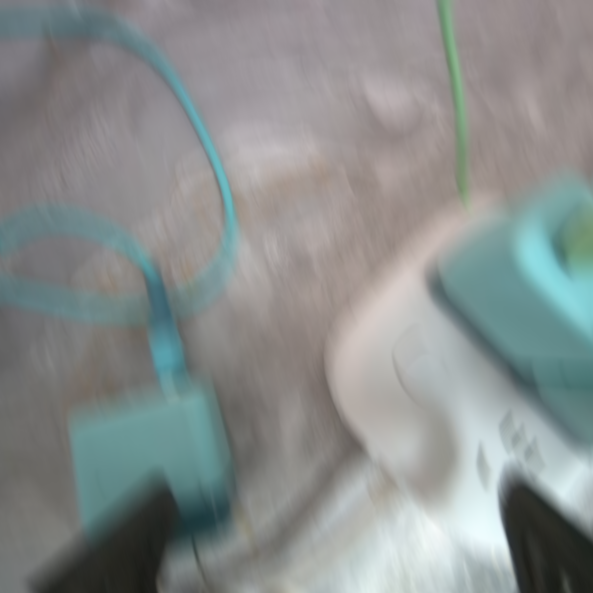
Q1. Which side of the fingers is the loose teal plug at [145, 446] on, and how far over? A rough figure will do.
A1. Left by 6 cm

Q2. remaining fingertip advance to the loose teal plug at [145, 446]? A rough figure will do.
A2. 1 cm

